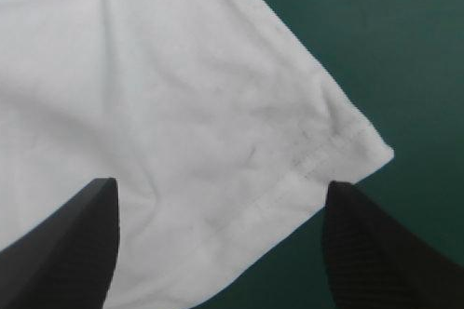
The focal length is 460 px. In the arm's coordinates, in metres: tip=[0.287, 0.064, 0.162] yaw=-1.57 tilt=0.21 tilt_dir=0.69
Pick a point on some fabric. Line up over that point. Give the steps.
Fabric: at (96, 44)
Going straight down, the gripper lands at: (243, 129)
Error right in the image: about -0.065 m
Error up in the image: about 0.035 m
Image right, in the arm's axes = (cos(yaw), sin(yaw)) = (cos(-1.57), sin(-1.57)) = (0.001, -1.000)
Image up, in the arm's axes = (-sin(yaw), cos(yaw)) = (1.000, 0.001)
Move = error right * image right + error up * image up = -0.065 * (0.001, -1.000) + 0.035 * (1.000, 0.001) = (0.035, 0.065) m
New position = tip + move = (0.287, 0.064) + (0.035, 0.065) = (0.322, 0.129) m
Length of the move = sqrt(0.035^2 + 0.065^2) = 0.074 m
Lined up before moving (within 0.02 m)? 0.074 >= 0.02, so no
